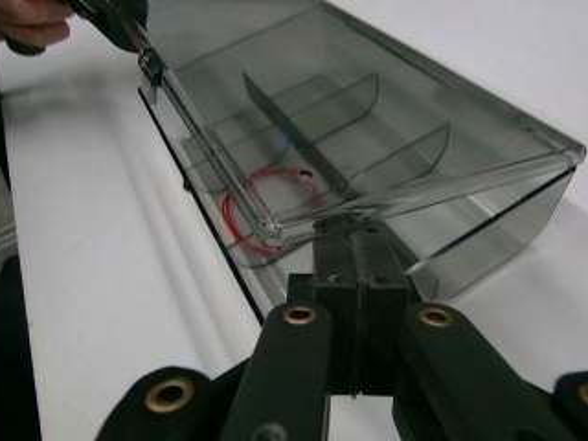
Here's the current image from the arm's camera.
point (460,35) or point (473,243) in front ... point (473,243)
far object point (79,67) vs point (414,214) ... point (79,67)
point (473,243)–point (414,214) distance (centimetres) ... 5.9
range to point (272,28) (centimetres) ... 23.9
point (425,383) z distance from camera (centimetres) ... 5.6
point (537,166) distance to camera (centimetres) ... 14.1
